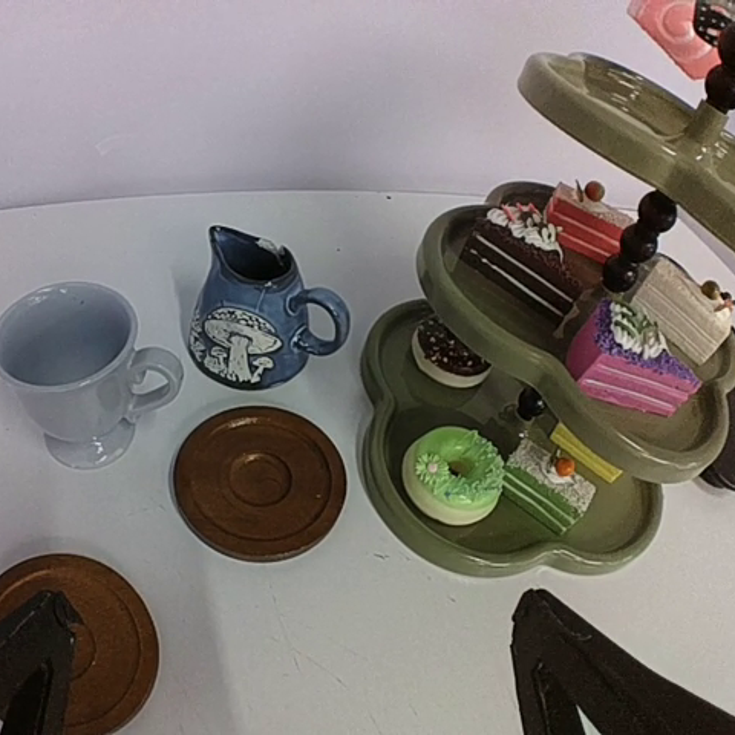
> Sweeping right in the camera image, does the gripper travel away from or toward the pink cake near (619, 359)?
Toward.
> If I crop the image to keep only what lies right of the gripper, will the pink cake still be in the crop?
Yes.
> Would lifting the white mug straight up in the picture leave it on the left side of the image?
Yes.
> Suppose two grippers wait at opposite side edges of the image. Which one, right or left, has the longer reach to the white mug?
Right.
